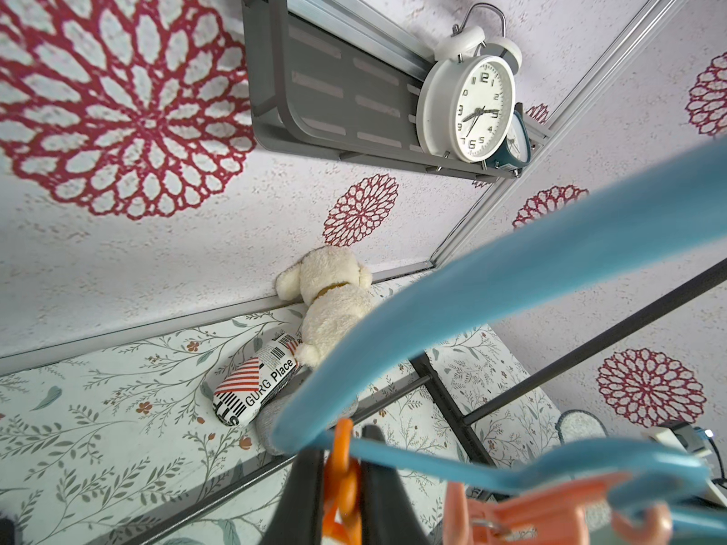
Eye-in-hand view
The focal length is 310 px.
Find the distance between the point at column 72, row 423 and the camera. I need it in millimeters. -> 313
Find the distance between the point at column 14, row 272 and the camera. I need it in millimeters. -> 281
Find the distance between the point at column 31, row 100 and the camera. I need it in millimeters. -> 208
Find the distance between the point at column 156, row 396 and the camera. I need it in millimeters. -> 367
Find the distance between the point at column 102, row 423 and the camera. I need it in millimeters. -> 325
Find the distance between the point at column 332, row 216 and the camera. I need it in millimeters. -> 547
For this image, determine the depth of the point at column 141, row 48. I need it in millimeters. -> 226
